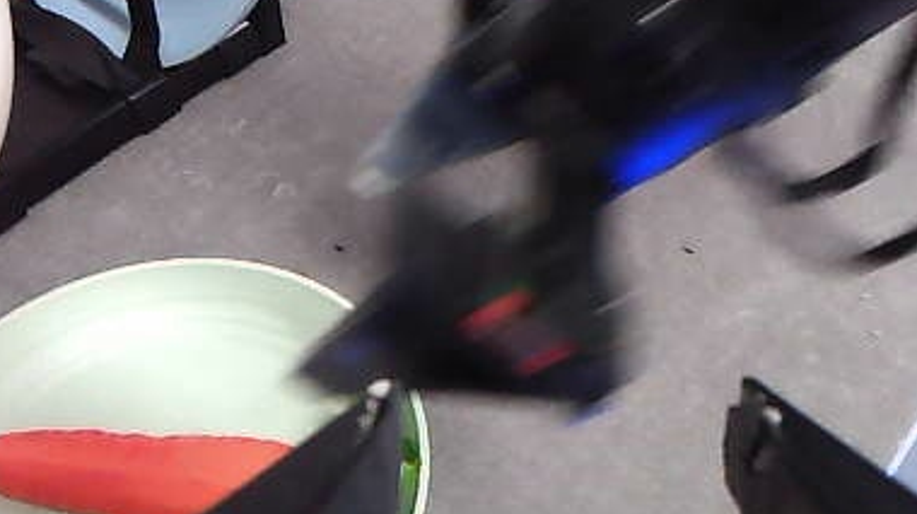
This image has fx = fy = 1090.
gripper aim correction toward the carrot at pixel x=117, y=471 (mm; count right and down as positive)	[-162, 159]
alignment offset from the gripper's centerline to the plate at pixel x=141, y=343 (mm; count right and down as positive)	[-177, 145]
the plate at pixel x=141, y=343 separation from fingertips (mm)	369
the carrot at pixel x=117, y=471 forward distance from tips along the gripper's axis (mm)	221
